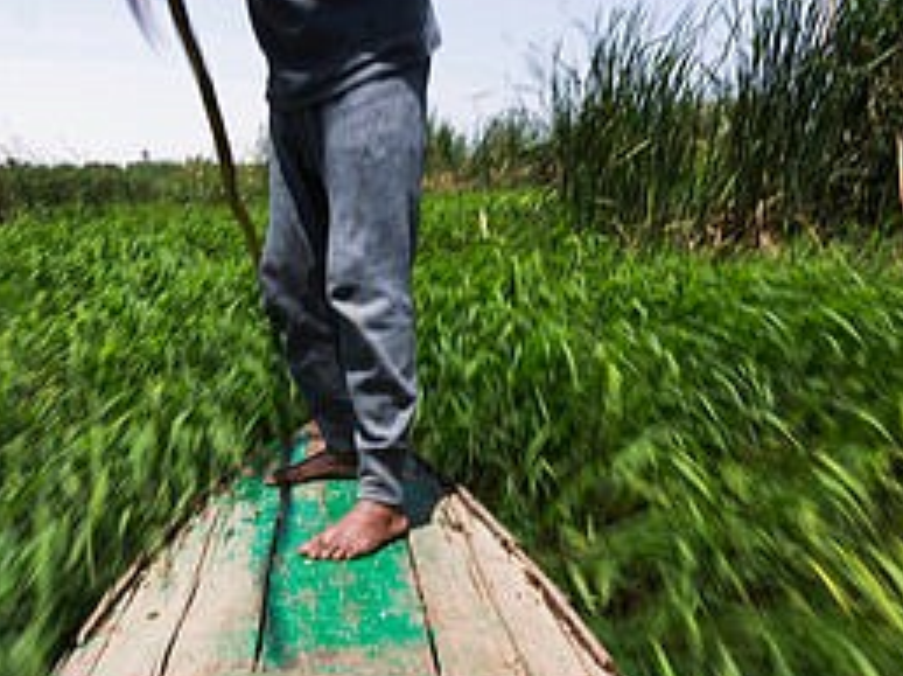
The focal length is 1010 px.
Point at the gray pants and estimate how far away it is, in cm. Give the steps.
Location: (351, 264)
Edge pixels: (344, 92), (362, 495)
Span in pixels = √((362 - 344)² + (495 - 92)²) = 403 px
Actual span ≈ 71.5 cm
Depth = focal length × actual span / span in pixels = 1010 × 71.5 / 403 = 179.2 cm
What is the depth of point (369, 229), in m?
1.733
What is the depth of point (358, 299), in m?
1.772
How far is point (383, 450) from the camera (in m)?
1.812
